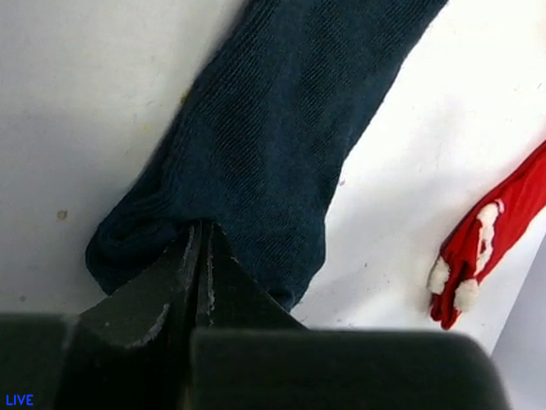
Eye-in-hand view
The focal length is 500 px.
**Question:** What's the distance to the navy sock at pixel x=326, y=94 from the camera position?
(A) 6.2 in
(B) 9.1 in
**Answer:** (A)

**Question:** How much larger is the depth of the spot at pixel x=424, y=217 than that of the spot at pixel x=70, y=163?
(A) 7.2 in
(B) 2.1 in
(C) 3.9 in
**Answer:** (A)

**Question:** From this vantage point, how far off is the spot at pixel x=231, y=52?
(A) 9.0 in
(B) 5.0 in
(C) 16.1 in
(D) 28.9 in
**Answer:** (B)

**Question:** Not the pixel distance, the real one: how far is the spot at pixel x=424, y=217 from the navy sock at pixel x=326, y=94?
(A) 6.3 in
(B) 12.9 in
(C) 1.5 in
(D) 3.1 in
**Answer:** (A)

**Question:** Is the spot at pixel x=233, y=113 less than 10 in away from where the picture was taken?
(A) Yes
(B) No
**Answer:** (A)

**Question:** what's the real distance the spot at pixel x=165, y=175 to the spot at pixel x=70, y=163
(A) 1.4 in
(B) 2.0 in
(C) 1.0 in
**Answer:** (C)

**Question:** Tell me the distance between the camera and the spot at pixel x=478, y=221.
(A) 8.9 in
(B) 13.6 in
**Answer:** (B)

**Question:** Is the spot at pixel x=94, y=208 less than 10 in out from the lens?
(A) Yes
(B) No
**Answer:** (A)

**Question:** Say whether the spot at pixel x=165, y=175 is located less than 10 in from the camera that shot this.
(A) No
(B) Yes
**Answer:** (B)

